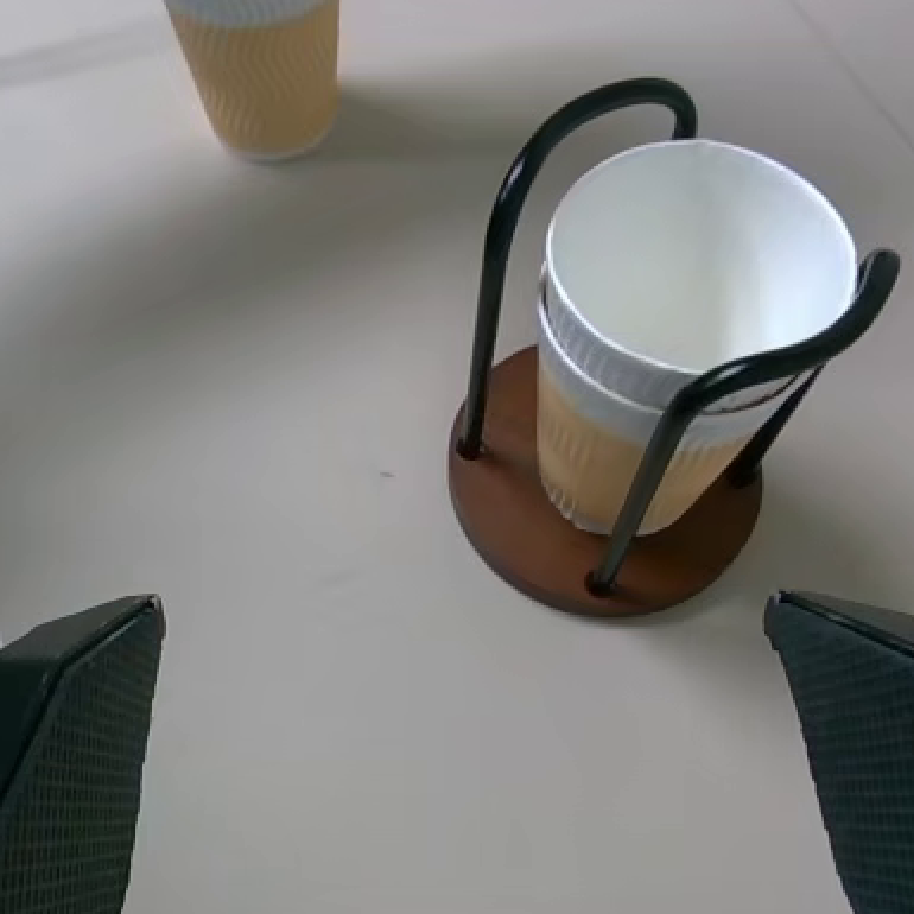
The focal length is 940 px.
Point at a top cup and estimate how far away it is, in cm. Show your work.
Location: (699, 255)
Opposite edges: (552, 325), (821, 193)
Span in pixels = √((821 - 552)² + (325 - 193)²) = 300 px
Real span ≈ 6.8 cm
Distance from the camera = focal length × real span / span in pixels = 940 × 6.8 / 300 = 21.3 cm
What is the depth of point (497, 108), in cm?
39.6
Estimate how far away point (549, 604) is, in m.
0.308
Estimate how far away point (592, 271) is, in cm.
22.2
